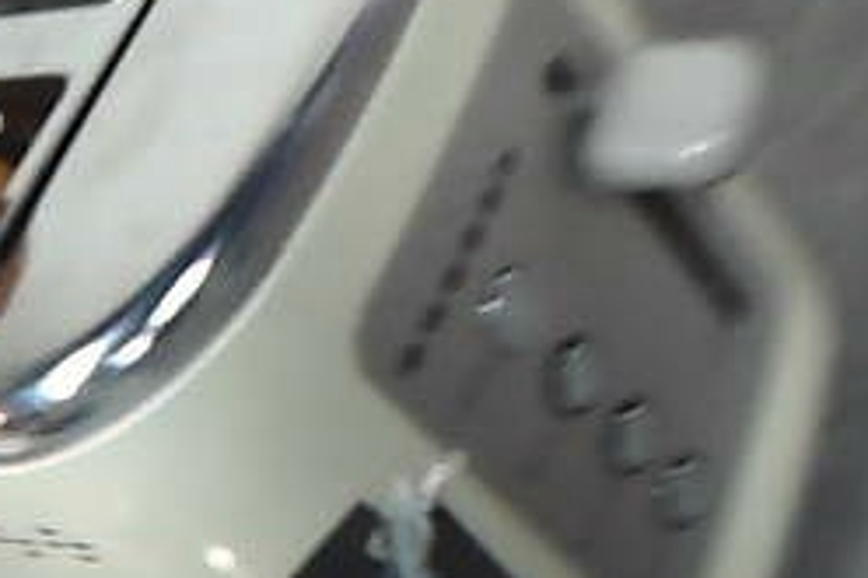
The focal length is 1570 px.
Question: How wide is the grey lever button @ column 673, row 117 from the gripper's point of view? Give it in centimetres. Format: JSON
Answer: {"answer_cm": 2.8}

Question: Distance between the grey lever button @ column 673, row 117 and the toaster @ column 372, row 197 please
Give it in centimetres. Format: JSON
Answer: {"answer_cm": 5.6}

